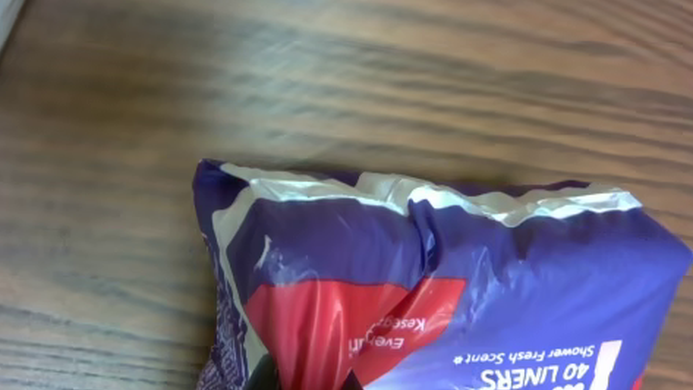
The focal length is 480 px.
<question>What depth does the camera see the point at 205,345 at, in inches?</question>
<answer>The camera is 6.0 inches from the point at 205,345.</answer>
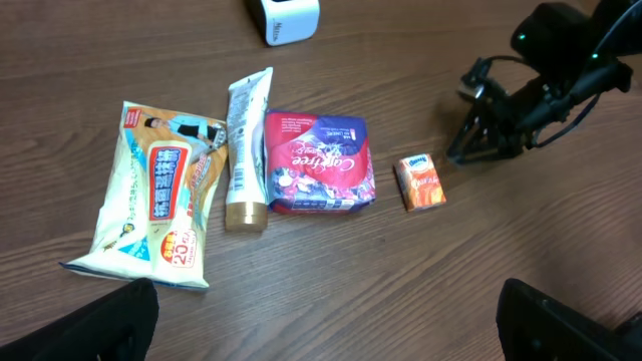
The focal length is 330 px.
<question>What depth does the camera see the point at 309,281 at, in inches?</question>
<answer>The camera is 15.6 inches from the point at 309,281.</answer>
